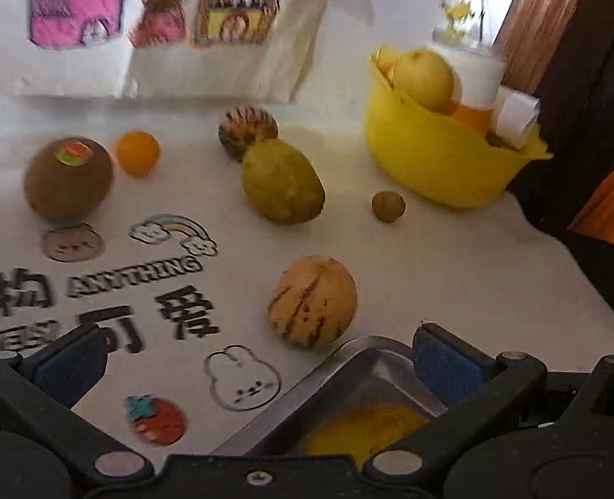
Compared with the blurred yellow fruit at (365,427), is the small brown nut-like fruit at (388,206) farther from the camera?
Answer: Yes
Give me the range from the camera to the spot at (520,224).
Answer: 50.9 cm
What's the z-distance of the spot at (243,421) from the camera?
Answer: 22.7 cm
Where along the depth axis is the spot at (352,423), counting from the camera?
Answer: 19.9 cm
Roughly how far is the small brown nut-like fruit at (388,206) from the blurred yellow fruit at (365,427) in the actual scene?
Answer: 24.2 cm
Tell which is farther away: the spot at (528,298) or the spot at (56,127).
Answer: The spot at (528,298)
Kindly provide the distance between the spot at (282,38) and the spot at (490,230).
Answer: 28.4 cm
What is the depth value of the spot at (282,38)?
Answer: 41.5 cm
